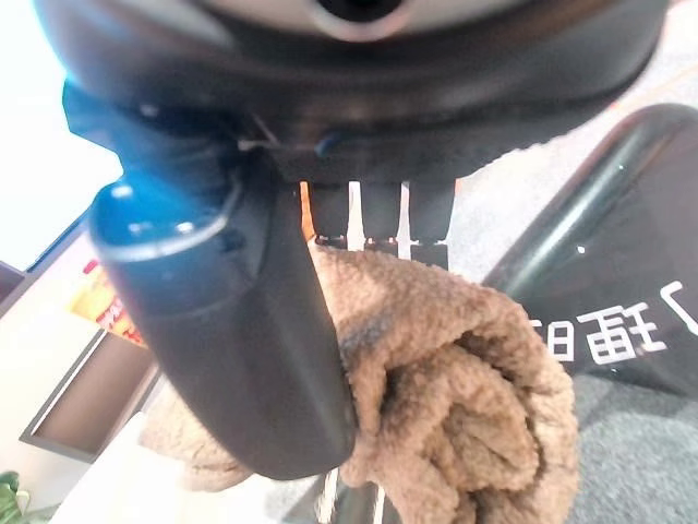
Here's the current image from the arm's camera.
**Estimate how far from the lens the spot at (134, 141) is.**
approximately 5.2cm

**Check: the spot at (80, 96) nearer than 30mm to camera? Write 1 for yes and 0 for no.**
0

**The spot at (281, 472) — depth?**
approximately 7.6cm

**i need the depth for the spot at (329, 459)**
approximately 7.4cm

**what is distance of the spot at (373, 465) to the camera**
approximately 7.8cm

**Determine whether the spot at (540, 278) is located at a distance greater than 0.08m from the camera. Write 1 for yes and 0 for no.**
1

